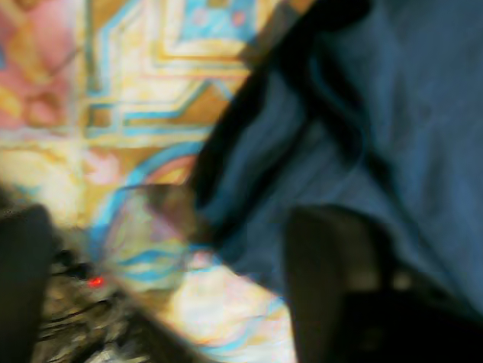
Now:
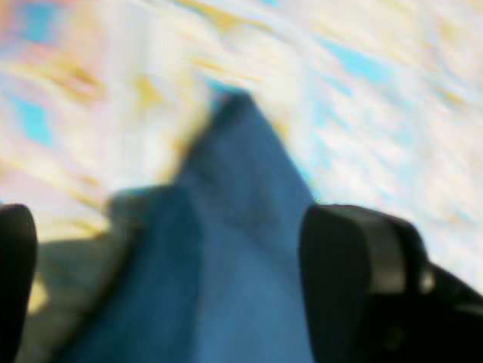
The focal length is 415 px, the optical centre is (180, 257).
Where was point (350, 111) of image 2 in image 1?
out of view
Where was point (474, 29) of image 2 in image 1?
out of view
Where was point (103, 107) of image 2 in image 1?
out of view
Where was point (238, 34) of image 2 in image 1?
out of view
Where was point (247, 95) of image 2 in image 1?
out of view
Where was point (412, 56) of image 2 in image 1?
out of view
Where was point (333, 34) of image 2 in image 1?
out of view
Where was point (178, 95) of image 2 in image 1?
out of view
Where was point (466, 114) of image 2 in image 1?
out of view
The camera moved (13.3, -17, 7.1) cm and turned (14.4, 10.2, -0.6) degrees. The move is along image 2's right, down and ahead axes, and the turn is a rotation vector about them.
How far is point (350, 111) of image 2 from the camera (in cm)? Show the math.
Match in image 1: out of view, so can't triangulate
Depth ≈ 21.1 cm
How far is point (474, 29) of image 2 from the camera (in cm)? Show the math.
Match in image 1: out of view, so can't triangulate
Depth ≈ 27.1 cm
